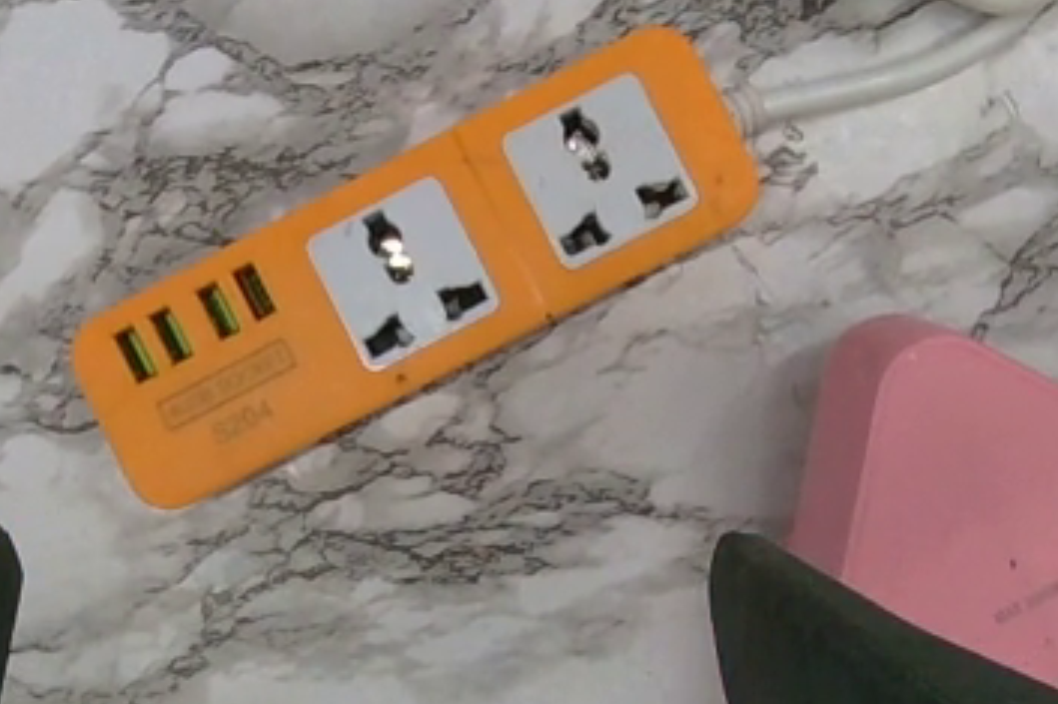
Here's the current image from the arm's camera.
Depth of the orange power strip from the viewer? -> 0.26 m
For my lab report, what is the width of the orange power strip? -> 0.05 m
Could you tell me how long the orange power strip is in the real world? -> 0.16 m
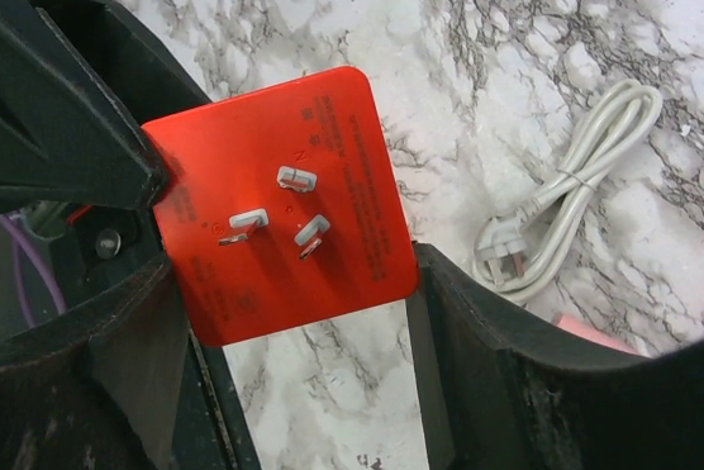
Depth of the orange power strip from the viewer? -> 0.12 m
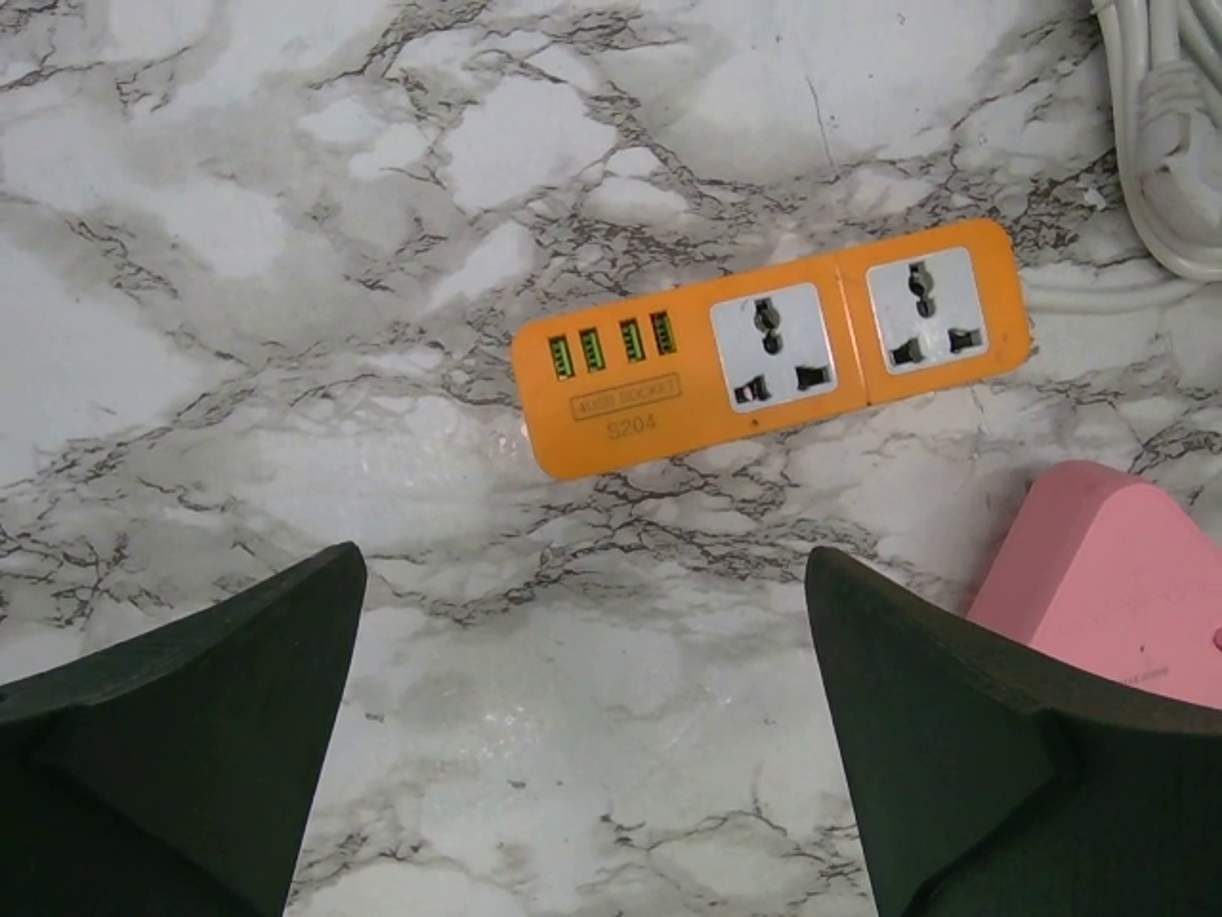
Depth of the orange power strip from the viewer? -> 0.23 m
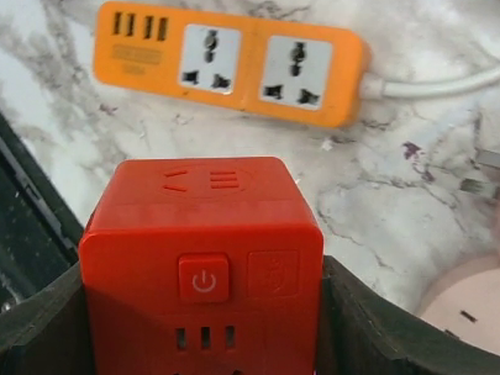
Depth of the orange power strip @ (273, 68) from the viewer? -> 0.25 m
